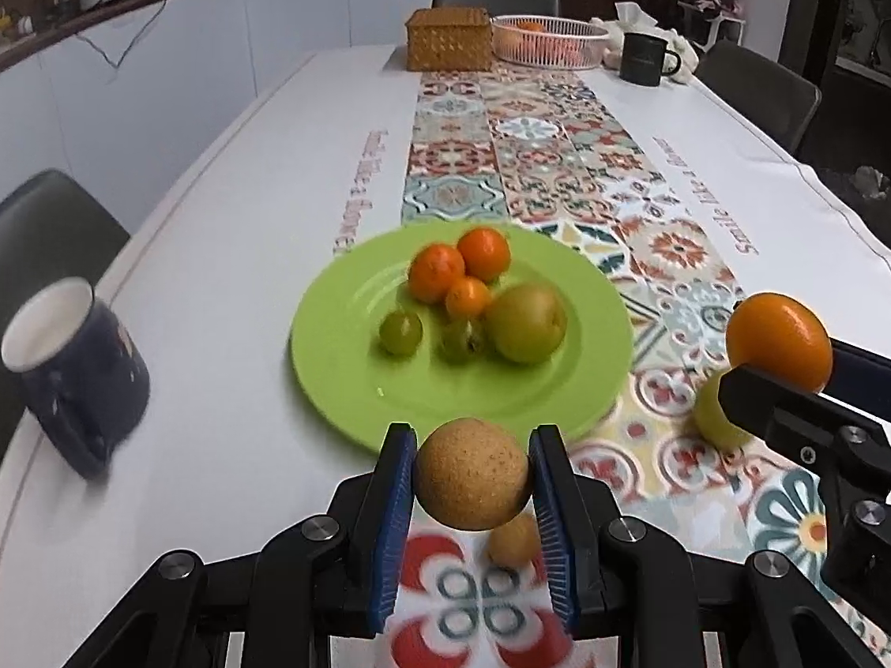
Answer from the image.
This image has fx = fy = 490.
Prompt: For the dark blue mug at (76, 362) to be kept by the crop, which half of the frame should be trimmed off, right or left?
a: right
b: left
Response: a

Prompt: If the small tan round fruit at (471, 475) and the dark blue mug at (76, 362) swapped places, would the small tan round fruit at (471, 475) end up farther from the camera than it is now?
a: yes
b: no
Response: a

